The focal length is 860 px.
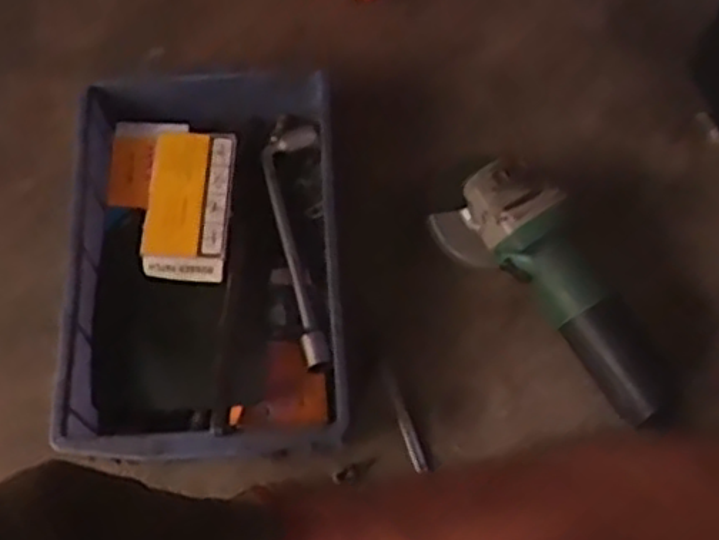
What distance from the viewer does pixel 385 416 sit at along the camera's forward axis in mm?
761

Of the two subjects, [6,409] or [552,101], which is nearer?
[6,409]

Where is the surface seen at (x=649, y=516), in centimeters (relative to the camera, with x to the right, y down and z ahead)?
(10.8, 9.2, 31.9)

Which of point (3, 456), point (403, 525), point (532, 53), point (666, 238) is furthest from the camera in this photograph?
point (532, 53)

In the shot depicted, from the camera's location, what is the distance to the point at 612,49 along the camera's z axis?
1.00 meters

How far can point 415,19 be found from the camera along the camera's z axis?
1.08m

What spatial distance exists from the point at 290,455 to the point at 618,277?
1.082ft

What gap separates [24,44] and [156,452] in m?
0.51

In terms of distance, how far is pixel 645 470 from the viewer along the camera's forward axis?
0.33 m

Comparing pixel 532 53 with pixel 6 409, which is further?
pixel 532 53

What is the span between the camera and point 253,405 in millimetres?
726

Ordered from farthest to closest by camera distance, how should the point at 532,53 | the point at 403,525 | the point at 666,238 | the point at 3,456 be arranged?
the point at 532,53 → the point at 666,238 → the point at 3,456 → the point at 403,525

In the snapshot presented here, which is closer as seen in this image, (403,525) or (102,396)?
(403,525)

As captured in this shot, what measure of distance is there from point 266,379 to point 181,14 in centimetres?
48.8

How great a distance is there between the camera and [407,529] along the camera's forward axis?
0.30 meters

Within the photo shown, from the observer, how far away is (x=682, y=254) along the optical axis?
0.85 m

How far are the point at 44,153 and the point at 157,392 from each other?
0.31 m

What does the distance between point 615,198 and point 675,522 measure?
510 mm

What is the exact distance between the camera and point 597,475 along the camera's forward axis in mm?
327

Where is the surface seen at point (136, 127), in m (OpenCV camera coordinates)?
(-0.223, -0.142, 0.859)

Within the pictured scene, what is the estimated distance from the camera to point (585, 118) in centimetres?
96.6

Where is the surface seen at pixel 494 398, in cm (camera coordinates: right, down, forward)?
(12.5, 11.9, 79.7)

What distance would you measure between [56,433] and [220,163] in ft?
0.96
